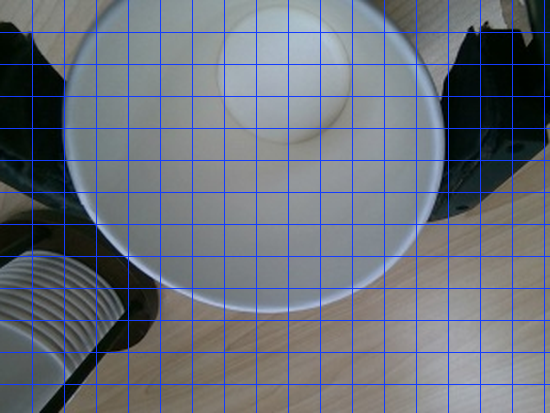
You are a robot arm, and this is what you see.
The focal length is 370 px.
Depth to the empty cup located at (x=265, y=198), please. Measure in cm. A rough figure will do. 11 centimeters
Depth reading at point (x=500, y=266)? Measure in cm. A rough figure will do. 18 centimeters
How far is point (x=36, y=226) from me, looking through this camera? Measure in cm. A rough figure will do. 21 centimeters
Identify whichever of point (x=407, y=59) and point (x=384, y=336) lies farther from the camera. Point (x=384, y=336)
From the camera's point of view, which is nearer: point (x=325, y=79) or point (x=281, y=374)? Point (x=325, y=79)
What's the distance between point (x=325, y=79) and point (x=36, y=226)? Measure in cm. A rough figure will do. 18 centimeters
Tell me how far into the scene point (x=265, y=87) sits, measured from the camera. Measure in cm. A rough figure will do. 12 centimeters
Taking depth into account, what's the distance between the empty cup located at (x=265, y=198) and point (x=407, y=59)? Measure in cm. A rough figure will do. 6 centimeters
